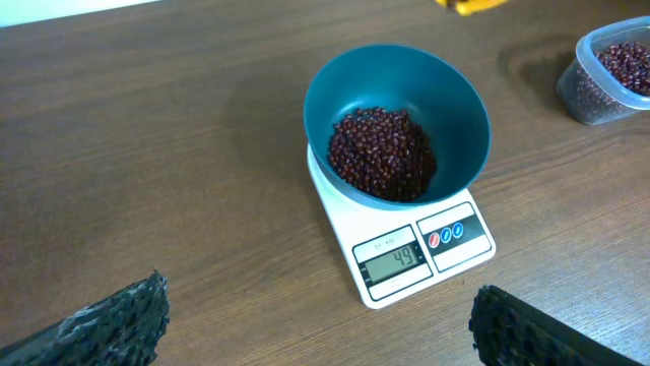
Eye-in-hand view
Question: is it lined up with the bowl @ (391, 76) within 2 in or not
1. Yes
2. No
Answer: 2

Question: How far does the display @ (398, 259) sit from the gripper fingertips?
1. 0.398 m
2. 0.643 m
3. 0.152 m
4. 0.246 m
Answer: 4

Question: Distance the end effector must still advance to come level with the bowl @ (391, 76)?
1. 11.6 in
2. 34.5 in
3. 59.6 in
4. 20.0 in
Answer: 1

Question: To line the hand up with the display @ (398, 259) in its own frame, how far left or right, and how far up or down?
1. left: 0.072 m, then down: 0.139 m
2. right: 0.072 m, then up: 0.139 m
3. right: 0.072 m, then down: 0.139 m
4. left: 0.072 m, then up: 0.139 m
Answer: 3

